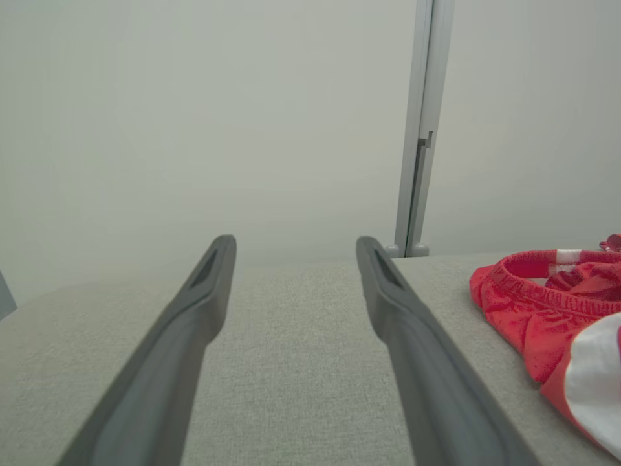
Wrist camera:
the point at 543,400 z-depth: 24 cm
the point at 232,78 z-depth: 59 cm
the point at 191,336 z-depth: 7 cm
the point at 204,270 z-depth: 9 cm
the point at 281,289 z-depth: 39 cm
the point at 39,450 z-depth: 21 cm
